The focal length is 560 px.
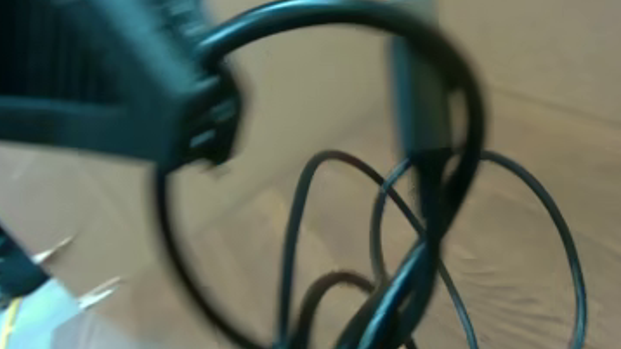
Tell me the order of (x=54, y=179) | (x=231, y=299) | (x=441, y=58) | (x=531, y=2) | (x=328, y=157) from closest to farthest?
(x=441, y=58), (x=531, y=2), (x=231, y=299), (x=54, y=179), (x=328, y=157)

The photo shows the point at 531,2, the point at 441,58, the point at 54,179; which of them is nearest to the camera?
the point at 441,58

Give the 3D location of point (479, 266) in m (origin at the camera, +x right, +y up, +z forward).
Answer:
(0.179, -0.097, 0.573)

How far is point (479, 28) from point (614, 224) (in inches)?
16.31

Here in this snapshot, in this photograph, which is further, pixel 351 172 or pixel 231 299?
pixel 351 172

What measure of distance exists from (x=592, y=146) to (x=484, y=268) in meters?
0.218

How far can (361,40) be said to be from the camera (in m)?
0.959

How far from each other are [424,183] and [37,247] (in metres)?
0.927

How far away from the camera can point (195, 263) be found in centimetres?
90.0

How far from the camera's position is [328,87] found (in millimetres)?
974

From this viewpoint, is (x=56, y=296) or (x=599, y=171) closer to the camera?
(x=599, y=171)

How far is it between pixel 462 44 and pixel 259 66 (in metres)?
0.331

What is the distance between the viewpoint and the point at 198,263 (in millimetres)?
894

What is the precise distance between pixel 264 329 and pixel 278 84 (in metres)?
0.430

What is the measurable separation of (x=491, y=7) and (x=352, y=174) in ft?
1.042

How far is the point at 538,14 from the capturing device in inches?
27.07

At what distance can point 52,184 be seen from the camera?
2.910 ft

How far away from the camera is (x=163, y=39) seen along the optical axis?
100 millimetres

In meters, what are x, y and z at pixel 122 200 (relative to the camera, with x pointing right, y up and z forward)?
(-0.293, -0.043, 0.929)

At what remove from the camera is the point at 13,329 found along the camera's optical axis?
3014 mm

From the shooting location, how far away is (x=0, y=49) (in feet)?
0.412

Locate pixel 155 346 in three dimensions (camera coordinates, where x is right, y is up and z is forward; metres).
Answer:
(-0.202, -0.227, 0.758)

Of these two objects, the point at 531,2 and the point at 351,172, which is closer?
the point at 531,2
